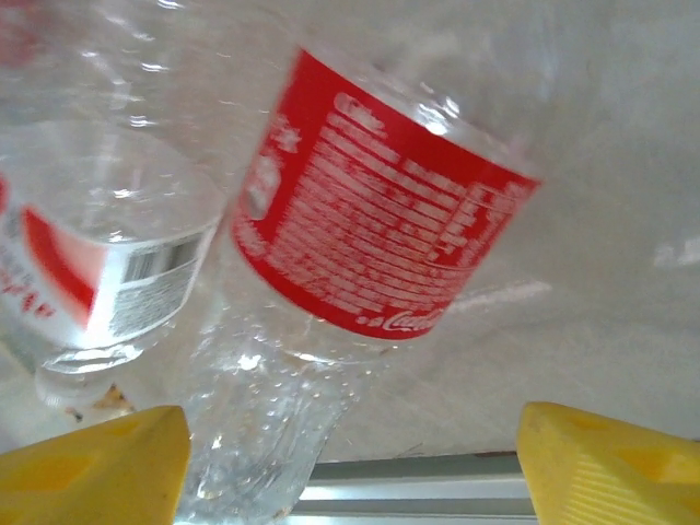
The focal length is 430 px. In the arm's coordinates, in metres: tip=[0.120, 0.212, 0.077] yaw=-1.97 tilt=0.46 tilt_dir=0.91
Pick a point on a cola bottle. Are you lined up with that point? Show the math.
Cola bottle: at (383, 241)
Going straight down, the gripper lands at: (430, 310)
Offset right in the image ≈ 0.005 m, after correcting for the viewing angle (in raw pixels, the point is left of the landing spot)
Offset up in the image ≈ 0.040 m
Image right, in the arm's axes = (cos(yaw), sin(yaw)) = (cos(-1.97), sin(-1.97)) = (-0.389, -0.921)
Image up, in the arm's axes = (-sin(yaw), cos(yaw)) = (0.921, -0.389)
Move = offset right · image right + offset up · image up = 0.005 · (-0.389, -0.921) + 0.040 · (0.921, -0.389) = (0.035, -0.020) m
Target = tip + move = (0.120, 0.212) + (0.035, -0.020) = (0.155, 0.192) m
Distance to move = √(0.035² + (-0.020)²) = 0.040 m
Lined up (within 0.02 m)? 0.040 ≥ 0.02, so no
